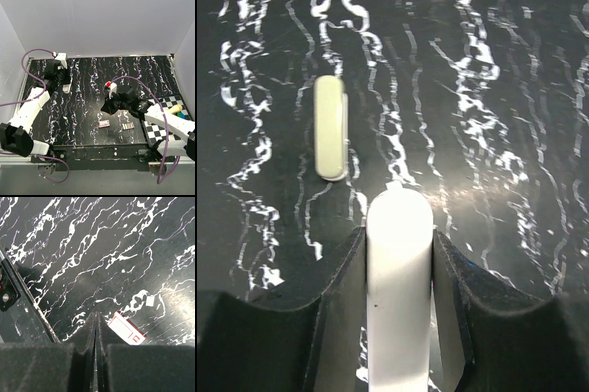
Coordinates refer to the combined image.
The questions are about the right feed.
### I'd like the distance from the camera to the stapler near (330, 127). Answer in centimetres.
Approx. 32.8 centimetres.

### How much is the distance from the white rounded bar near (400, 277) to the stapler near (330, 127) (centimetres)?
Approx. 23.2 centimetres.

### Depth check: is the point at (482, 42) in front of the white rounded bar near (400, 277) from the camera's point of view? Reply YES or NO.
NO.

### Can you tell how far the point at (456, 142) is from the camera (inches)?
Approx. 15.0 inches.

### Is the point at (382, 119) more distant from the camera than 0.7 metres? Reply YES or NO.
NO.

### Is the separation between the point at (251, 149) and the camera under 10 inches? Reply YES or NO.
NO.

